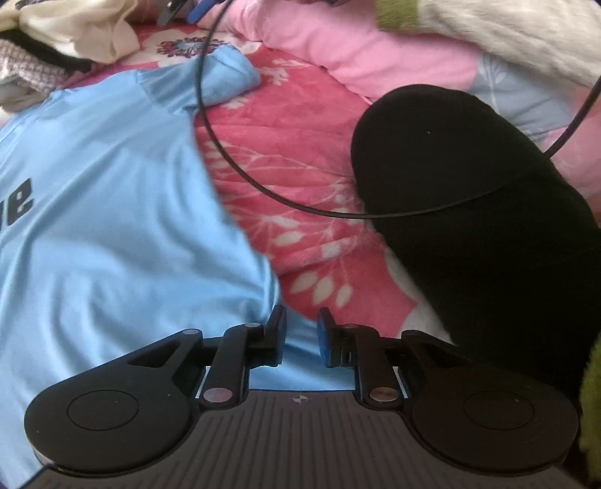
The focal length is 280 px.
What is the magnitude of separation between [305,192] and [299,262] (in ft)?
0.215

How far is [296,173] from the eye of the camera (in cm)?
23.4

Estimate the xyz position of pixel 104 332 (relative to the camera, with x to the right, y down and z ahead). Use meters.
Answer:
(-0.117, 0.051, 0.131)

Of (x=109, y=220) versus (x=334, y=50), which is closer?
(x=109, y=220)

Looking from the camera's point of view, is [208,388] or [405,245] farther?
[405,245]

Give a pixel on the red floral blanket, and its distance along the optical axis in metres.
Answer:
(301, 157), 0.246 metres

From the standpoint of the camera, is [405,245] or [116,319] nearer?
[116,319]

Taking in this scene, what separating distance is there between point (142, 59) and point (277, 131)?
0.301 m

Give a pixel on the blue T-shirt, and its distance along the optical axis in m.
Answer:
(112,211), 0.169 m

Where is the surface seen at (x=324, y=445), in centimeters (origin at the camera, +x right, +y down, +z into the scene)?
(0.4, 4.0, 4.6)

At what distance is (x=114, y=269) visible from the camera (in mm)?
148

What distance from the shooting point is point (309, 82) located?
0.322 m

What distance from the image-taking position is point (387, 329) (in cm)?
18.7

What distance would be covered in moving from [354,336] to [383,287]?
4.56 inches

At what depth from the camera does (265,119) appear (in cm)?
26.4

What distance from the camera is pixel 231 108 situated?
0.868 ft

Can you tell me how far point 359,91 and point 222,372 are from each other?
34.9cm

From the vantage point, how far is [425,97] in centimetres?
18.5

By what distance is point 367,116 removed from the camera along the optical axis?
232 millimetres
